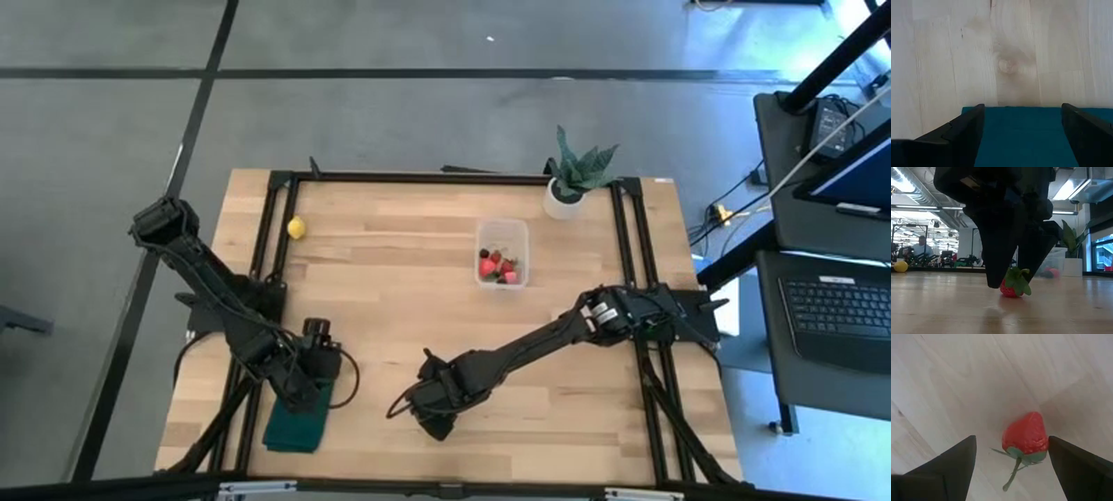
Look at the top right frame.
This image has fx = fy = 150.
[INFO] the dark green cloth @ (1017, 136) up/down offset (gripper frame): down 0.04 metres
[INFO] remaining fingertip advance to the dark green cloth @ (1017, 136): 0.03 metres
